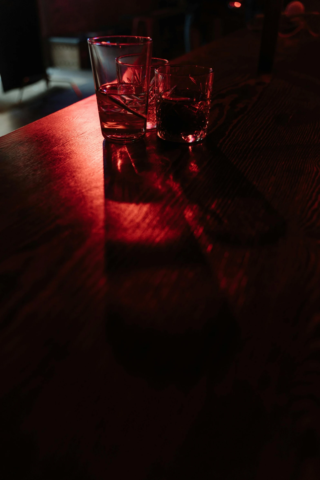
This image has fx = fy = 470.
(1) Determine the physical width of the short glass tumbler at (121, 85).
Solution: around 7.0 centimetres
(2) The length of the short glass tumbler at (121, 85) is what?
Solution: around 14.1 centimetres
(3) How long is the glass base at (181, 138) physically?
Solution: around 6.4 centimetres
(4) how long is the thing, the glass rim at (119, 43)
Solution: around 8.5 centimetres
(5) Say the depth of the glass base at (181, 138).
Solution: around 65.7 centimetres
